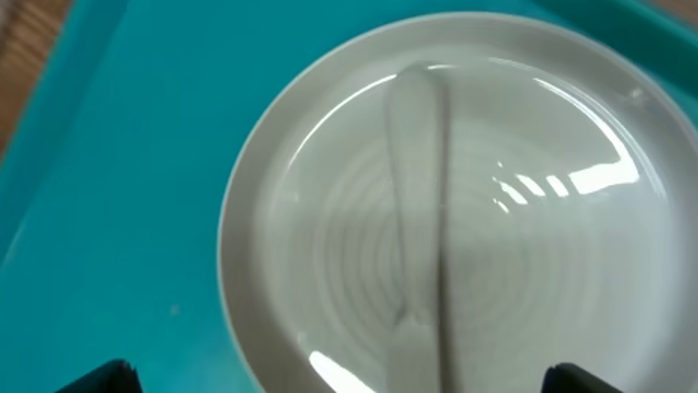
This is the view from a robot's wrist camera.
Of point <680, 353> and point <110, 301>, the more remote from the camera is point <110, 301>.
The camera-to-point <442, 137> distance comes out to 18.9 cm.
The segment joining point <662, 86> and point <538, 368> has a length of 11.3 cm.
